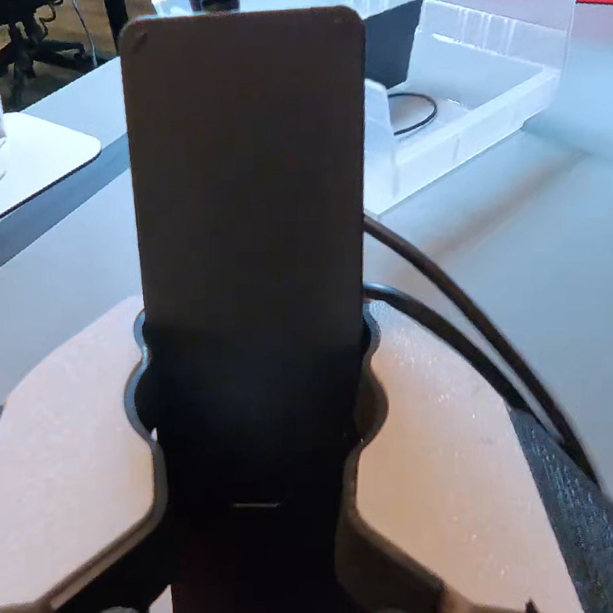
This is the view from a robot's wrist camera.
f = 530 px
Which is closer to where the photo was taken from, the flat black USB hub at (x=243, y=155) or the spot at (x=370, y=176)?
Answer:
the flat black USB hub at (x=243, y=155)
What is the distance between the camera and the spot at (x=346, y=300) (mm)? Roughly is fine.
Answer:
115 millimeters
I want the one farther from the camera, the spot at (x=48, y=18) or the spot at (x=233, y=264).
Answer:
the spot at (x=48, y=18)
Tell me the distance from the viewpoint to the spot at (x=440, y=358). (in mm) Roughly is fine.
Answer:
107 millimeters
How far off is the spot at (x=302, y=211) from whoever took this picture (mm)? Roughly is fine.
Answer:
110 millimeters
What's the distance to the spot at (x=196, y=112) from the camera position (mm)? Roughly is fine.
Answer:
105 millimeters
